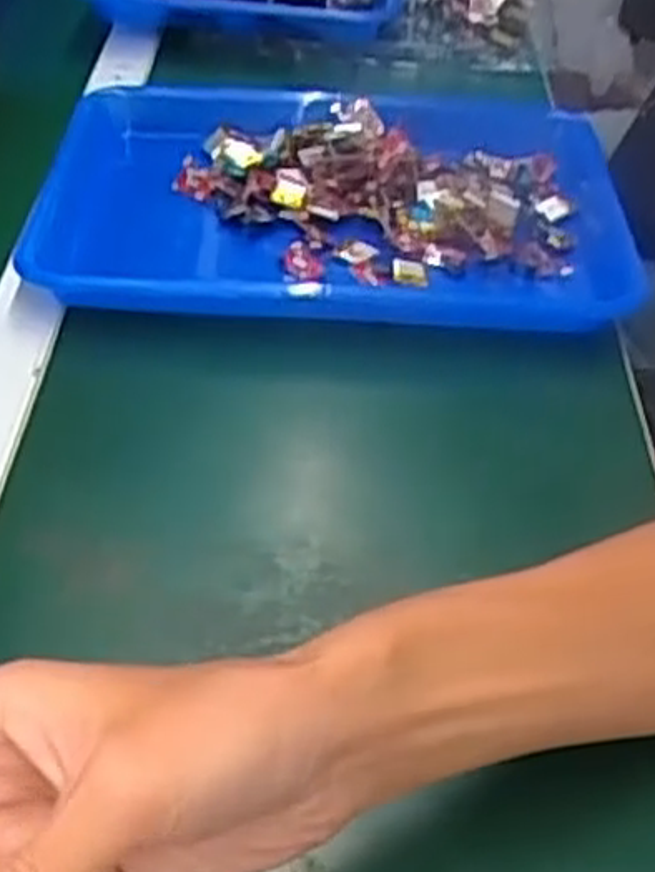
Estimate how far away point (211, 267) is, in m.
0.656
